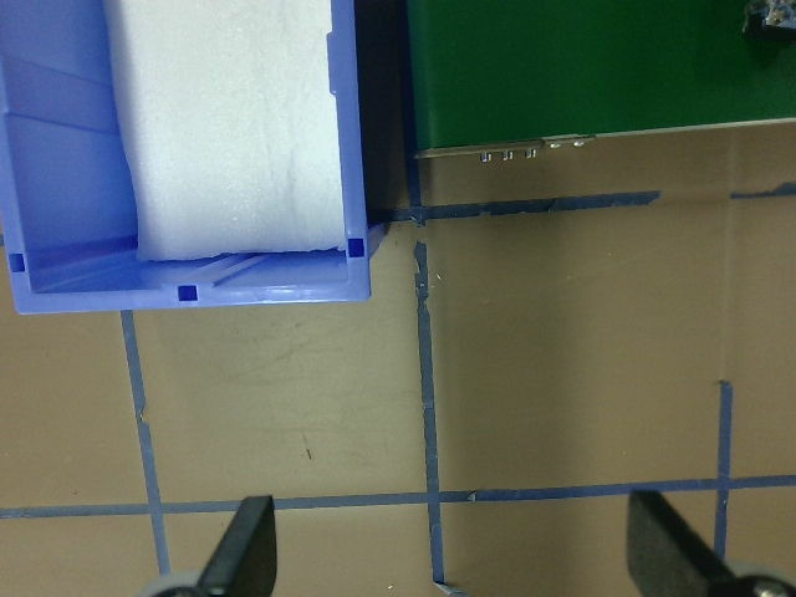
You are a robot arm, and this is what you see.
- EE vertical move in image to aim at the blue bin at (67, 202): up
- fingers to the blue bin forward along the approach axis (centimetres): 20.5
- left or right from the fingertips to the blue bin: left
